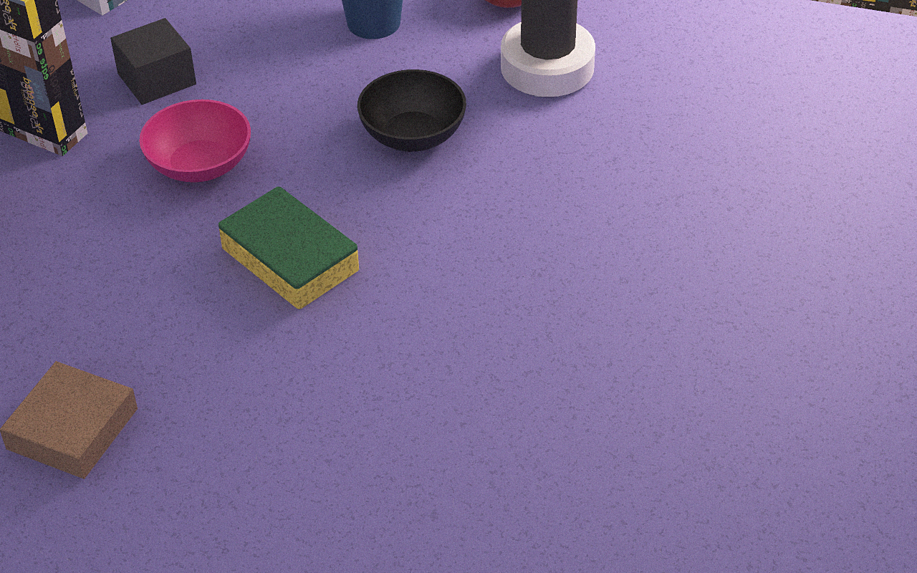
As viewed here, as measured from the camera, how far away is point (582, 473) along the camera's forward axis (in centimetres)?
131.4

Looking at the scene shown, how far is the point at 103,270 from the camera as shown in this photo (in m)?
1.48

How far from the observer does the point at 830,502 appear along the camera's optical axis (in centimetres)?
129.1

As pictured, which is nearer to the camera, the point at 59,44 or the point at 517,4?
the point at 59,44

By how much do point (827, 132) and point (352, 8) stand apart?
49.4 cm

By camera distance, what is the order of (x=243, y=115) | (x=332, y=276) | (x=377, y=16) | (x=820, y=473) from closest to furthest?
(x=820, y=473) < (x=332, y=276) < (x=243, y=115) < (x=377, y=16)

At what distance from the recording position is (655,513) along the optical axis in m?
1.28

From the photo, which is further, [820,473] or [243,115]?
[243,115]

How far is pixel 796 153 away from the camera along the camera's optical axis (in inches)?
62.11

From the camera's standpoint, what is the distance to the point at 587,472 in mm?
1314

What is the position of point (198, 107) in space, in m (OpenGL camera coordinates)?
(-0.252, 0.173, -1.593)

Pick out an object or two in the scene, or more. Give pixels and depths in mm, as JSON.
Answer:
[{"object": "sponge", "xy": [289, 247], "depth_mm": 1451}]

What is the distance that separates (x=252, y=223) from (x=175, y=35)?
10.82 inches

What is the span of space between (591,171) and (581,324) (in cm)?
19.9

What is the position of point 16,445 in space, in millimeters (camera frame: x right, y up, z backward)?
(-356, -128, -1325)

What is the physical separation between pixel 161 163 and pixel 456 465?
454 millimetres

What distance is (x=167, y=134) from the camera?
1587 mm

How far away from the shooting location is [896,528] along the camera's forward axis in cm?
127.3
